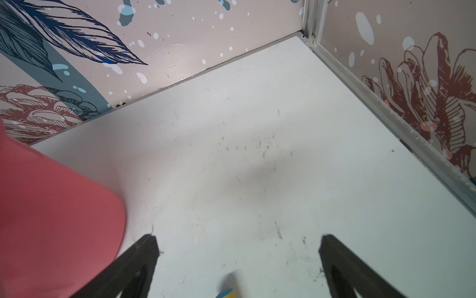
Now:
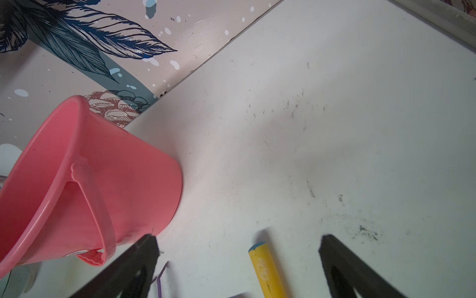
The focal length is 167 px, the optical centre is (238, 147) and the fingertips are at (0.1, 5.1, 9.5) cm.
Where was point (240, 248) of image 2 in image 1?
[202, 297]
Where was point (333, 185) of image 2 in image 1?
[297, 227]
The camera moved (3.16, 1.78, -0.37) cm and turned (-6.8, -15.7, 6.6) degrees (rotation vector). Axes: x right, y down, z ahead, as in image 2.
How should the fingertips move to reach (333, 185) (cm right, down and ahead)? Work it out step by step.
In image 1: (297, 227)
Lens distortion: small
With the camera's turn undone = (297, 227) rotated by (6.8, 15.7, -6.6) degrees = (360, 203)
Parallax in x = 360 - 333 = 27 px
Pixels from centre = 360 - 238 = 122 px
Depth = (focal length · move right - pixels from centre · move ahead) / parallax = (167 · 3.16 - 122 · (-0.37)) / 27 = (527.72 - (-45.14)) / 27 = 572.86 / 27 = 21.2 cm
Right of the camera ≈ 12.0 cm
Down from the camera ≈ 4.6 cm
From the fingertips = (right, down, depth) - fingertips = (12.0, 4.6, 21.2) - (0.1, 5.1, 9.5) = (11.9, -0.5, 11.7) cm
Between the fingers? no
